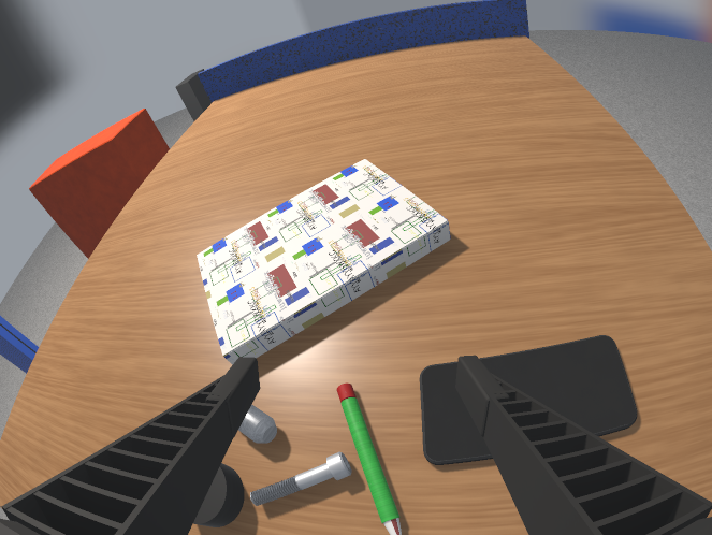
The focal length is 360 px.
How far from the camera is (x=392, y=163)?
0.466 metres

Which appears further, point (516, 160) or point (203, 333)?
point (516, 160)

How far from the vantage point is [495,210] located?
1.185ft

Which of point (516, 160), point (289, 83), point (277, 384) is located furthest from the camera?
point (289, 83)

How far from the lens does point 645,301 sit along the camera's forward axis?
0.243 m

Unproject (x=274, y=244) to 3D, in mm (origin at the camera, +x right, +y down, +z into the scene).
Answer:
(-87, -25, 379)

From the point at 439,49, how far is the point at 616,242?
69.6 cm

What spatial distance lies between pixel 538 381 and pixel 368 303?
162 mm

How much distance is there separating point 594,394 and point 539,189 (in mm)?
238

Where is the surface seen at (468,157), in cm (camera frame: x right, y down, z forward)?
(14.4, -14.0, 43.4)

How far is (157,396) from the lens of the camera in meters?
0.315

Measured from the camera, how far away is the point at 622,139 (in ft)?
1.265

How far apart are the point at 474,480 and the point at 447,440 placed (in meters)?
0.034

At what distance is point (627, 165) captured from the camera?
351mm

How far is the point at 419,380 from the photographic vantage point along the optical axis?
26.5 centimetres

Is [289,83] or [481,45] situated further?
[289,83]

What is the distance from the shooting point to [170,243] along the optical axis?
495 mm

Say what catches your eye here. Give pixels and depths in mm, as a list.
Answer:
- phone (542, 374): 230 mm
- book (314, 257): 349 mm
- cylinder (221, 500): 210 mm
- plug (258, 425): 247 mm
- marker (371, 464): 219 mm
- bolt (304, 479): 220 mm
